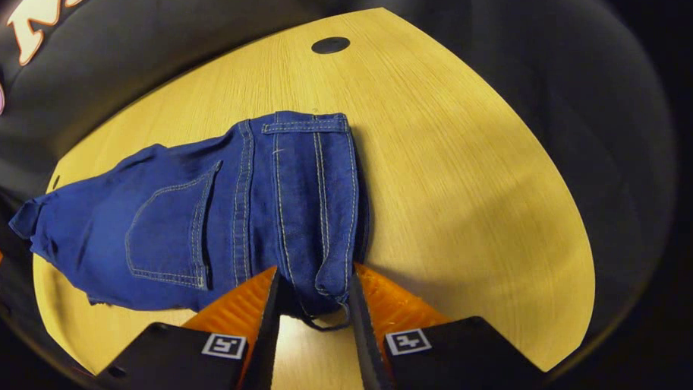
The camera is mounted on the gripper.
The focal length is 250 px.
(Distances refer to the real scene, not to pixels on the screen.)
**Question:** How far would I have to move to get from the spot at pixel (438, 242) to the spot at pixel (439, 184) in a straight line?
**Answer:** Approximately 4.6 cm.

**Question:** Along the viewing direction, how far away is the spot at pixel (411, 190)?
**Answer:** Approximately 16.4 cm.

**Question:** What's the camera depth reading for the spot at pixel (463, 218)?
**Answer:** Approximately 14.9 cm.

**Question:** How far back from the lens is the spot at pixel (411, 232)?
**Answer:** Approximately 15.2 cm.

